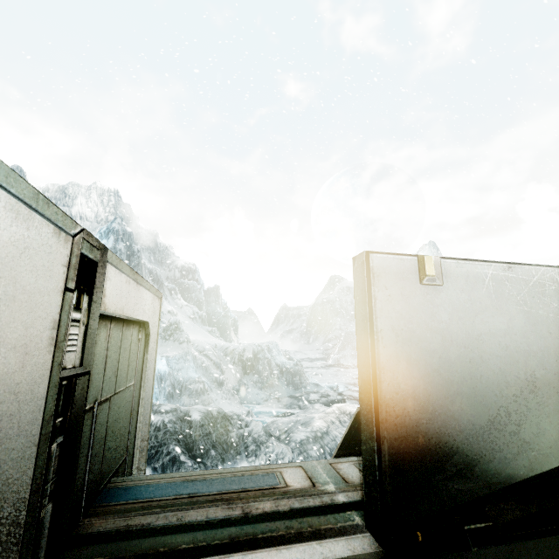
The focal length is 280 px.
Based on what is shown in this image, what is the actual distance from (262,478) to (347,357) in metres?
62.5

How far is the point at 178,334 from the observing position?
26453 millimetres

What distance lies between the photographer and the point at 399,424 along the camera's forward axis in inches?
51.4

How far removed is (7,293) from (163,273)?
48.6 meters

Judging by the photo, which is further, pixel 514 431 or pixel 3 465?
pixel 514 431

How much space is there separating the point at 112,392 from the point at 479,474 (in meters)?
2.01

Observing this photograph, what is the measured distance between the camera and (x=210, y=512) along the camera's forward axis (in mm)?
1427

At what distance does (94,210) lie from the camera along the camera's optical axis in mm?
39969

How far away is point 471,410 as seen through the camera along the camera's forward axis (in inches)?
55.1

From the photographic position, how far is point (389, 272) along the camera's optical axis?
146 centimetres

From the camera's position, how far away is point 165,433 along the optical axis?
10672 mm

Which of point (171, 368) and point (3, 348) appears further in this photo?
point (171, 368)

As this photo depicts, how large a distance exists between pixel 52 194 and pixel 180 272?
19.6 metres

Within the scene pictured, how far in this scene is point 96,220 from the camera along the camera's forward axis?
38875 millimetres

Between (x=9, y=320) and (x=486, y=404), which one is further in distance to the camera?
(x=486, y=404)

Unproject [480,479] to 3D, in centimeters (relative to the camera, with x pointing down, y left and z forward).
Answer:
(95, -96, 134)

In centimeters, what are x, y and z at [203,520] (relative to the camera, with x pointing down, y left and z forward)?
(118, 37, 137)

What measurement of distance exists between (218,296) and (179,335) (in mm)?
21437

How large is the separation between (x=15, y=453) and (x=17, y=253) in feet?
1.96

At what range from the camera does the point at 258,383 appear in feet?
88.2

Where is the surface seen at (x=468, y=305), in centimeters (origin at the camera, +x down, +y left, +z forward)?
(14, -103, 152)

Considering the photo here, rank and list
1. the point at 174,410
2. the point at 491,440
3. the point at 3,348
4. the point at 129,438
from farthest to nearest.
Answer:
the point at 174,410
the point at 129,438
the point at 491,440
the point at 3,348

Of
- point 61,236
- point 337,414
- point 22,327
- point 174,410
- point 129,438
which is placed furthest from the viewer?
point 337,414
